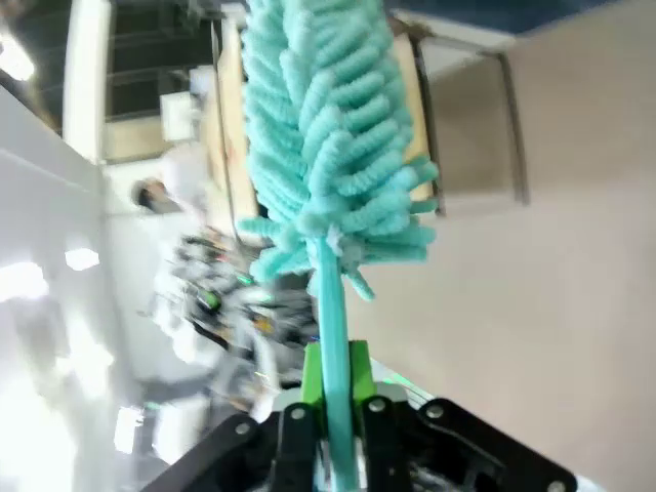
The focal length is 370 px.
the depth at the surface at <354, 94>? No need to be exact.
Depth: 13 cm.

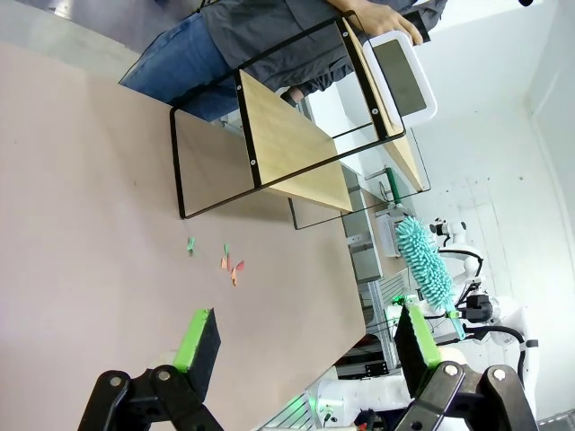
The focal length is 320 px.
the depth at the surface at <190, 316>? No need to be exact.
Depth: 48 cm.

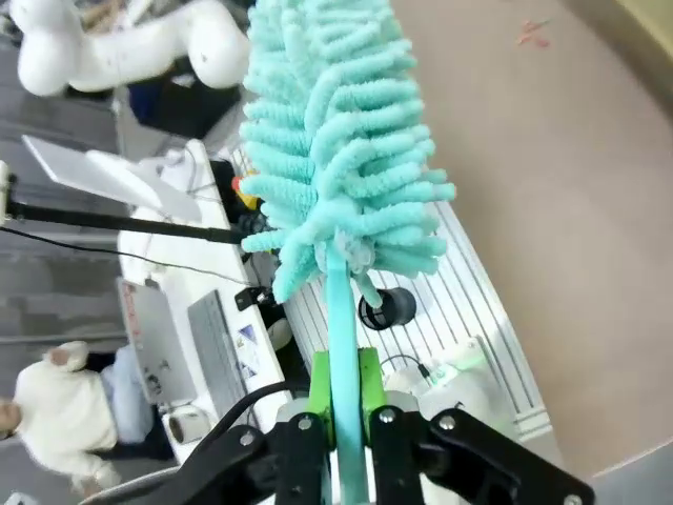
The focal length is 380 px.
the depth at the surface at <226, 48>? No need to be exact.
Depth: 58 cm.

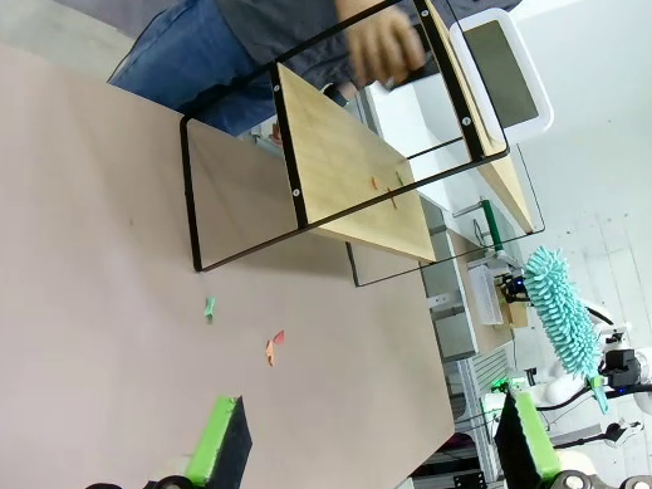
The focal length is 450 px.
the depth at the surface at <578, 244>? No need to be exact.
Depth: 395 cm.

